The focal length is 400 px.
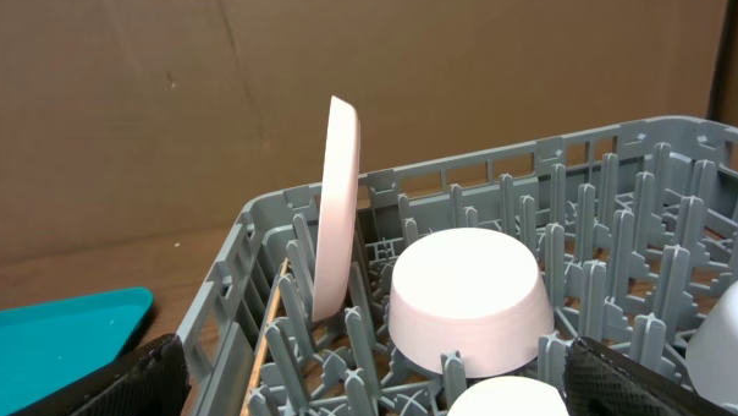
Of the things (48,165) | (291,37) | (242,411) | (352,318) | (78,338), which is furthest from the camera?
(48,165)

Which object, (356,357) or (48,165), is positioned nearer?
(356,357)

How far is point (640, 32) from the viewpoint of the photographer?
0.546 meters

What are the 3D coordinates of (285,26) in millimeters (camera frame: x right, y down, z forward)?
(-111, -241, 528)

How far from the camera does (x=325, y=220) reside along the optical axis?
251 millimetres

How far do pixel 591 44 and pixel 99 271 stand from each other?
787mm

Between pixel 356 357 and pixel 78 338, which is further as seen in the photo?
pixel 78 338

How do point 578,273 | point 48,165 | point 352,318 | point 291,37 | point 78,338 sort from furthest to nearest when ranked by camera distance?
1. point 48,165
2. point 291,37
3. point 78,338
4. point 578,273
5. point 352,318

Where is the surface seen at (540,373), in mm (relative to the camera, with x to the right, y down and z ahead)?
(96, 93, 218)

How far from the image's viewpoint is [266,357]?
13.19 inches

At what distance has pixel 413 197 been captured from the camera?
0.453 meters

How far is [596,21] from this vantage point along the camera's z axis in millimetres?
538

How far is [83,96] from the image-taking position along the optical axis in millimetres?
561

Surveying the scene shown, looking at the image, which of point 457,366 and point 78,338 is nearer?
point 457,366

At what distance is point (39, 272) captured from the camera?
0.628 meters

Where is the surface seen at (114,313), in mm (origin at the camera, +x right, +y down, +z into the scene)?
(-303, 126, 471)

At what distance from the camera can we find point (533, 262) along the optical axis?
26.4 centimetres

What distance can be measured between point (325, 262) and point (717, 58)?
2.170ft

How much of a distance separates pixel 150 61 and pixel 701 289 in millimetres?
667

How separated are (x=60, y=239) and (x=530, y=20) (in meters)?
0.810

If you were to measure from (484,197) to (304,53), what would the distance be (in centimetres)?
31.1

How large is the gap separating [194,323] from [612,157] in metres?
0.401

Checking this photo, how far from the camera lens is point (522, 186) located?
0.444 metres
